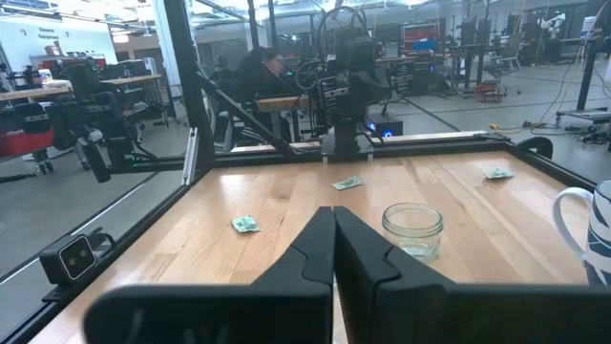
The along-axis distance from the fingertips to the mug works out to 5.8 inches.
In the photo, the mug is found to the right of the gripper.
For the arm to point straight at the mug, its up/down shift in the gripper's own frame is 4.8 inches down.
